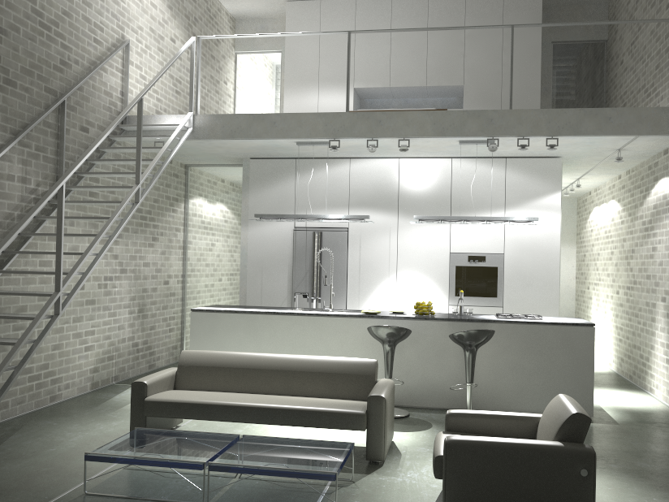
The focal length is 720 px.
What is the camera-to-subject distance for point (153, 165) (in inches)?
298

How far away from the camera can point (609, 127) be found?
7.90 m

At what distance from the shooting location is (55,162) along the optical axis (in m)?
7.36

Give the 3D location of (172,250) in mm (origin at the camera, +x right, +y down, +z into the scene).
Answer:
(-2374, -6, 10493)

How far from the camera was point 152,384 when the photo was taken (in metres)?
5.92

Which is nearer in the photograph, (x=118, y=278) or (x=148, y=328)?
(x=118, y=278)

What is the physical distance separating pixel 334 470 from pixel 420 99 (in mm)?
9288

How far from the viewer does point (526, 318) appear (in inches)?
308

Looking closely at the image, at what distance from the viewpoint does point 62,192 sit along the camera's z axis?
5.81 m

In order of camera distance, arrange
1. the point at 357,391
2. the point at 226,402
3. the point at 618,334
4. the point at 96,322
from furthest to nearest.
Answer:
the point at 618,334
the point at 96,322
the point at 357,391
the point at 226,402

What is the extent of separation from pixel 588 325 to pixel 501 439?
376 centimetres

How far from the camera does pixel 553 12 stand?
1233 cm

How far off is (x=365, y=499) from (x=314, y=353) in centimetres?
334

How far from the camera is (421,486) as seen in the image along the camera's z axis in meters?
5.00

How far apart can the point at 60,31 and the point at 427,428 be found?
17.9ft

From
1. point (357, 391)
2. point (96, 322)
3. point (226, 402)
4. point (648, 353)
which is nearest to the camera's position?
point (226, 402)

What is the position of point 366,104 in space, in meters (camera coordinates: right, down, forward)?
(0.57, -2.60, 12.82)

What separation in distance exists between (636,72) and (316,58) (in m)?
5.00

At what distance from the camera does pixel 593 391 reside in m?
7.49

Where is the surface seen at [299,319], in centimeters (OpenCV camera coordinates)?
(-38, 76, 800)

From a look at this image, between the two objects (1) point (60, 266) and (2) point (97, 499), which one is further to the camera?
(1) point (60, 266)

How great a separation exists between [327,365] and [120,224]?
2.45 metres
